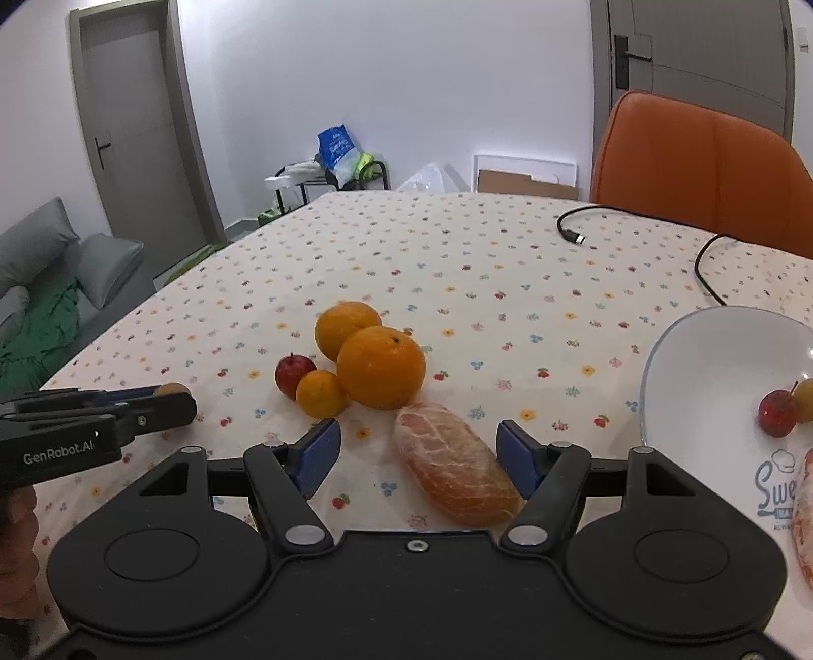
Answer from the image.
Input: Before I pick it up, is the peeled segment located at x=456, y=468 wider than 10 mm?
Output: Yes
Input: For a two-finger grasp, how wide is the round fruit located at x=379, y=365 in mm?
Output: 42 mm
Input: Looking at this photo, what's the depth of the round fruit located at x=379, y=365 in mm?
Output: 174 mm
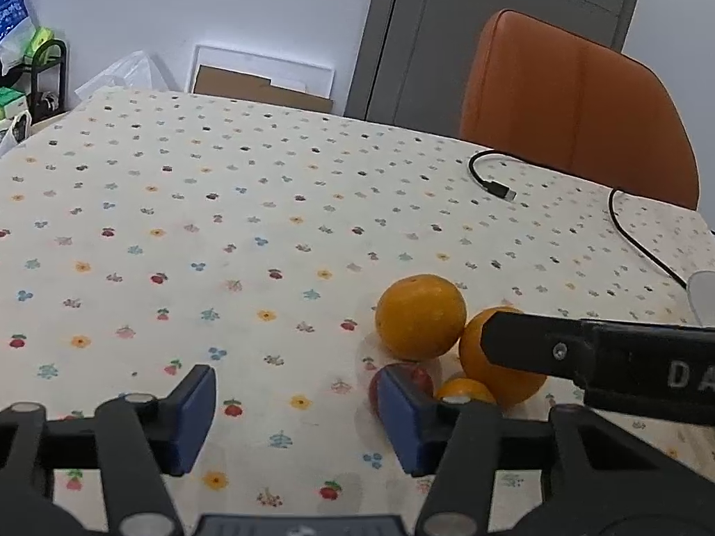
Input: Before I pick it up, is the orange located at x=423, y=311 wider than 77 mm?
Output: No
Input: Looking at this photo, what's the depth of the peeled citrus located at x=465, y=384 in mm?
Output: 183 mm
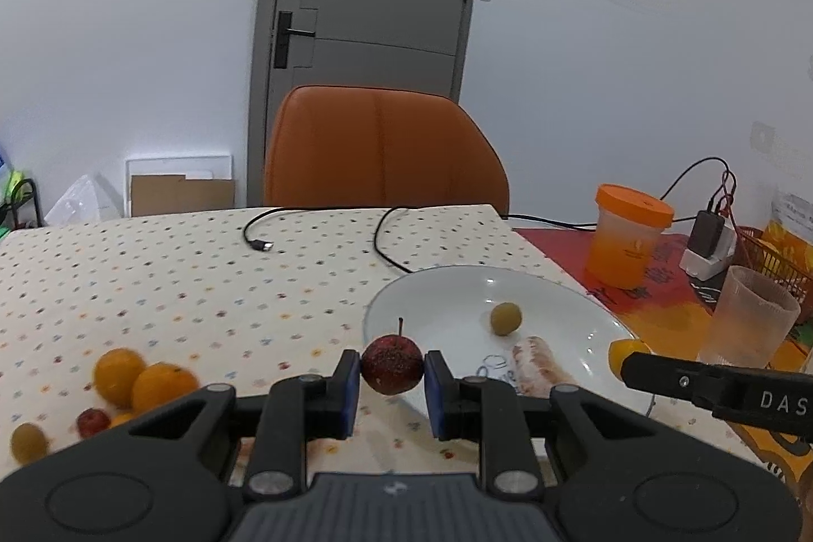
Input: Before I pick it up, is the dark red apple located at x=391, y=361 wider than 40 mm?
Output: No
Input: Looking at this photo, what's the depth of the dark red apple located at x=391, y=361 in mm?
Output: 146 mm
